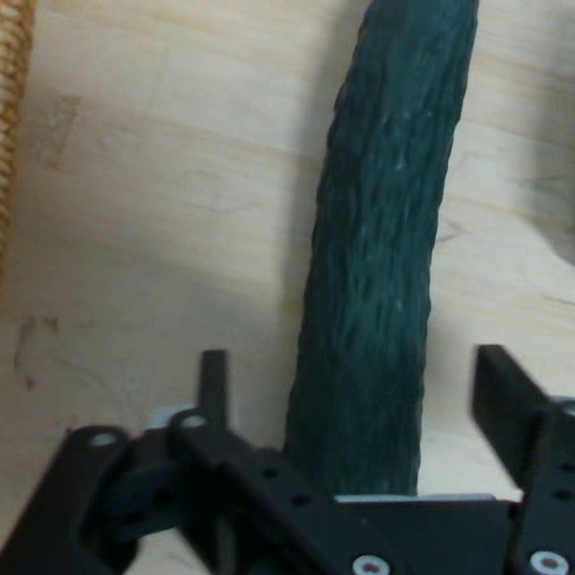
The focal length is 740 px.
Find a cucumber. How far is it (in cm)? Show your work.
Position in the image: (379, 248)
Opposite edges: (312, 234), (432, 250)
Span in the image = √((432 − 312)² + (250 − 234)²) = 121 px
Actual span ≈ 3.4 cm
Depth = focal length × actual span / span in the image = 740 × 3.4 / 121 = 20.8 cm
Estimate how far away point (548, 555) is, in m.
0.094
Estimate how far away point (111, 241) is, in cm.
23.0
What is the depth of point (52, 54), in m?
0.234
